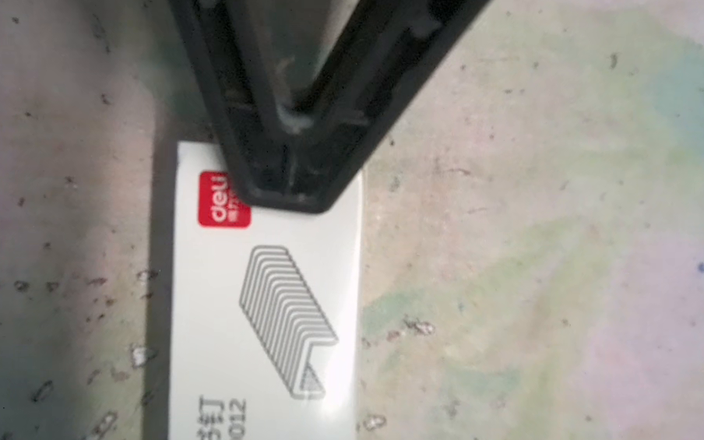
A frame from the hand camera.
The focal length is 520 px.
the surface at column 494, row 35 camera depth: 10.5 cm
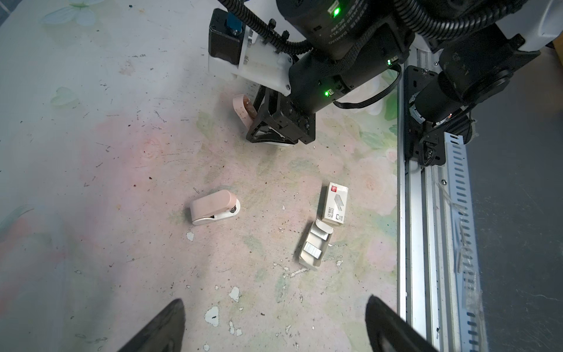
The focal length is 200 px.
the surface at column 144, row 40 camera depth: 35.2 cm
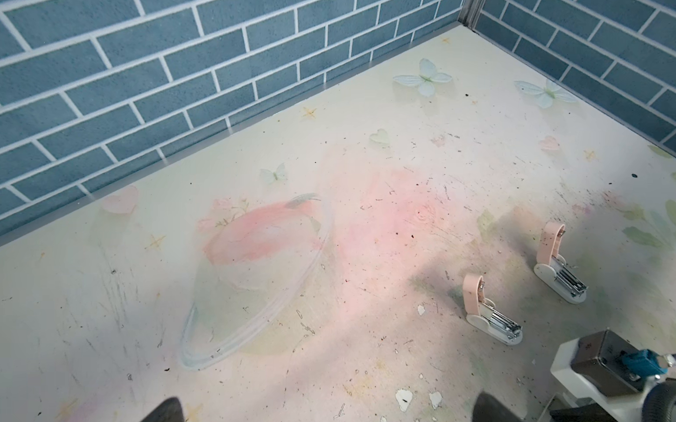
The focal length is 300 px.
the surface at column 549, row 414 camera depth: 28.7 cm
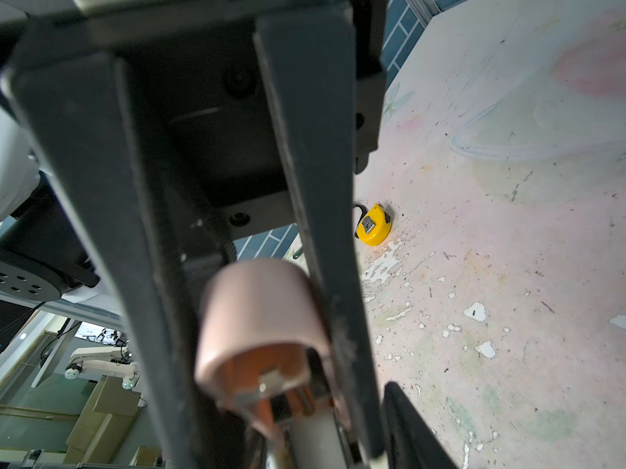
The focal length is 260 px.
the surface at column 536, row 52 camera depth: 34.6 cm
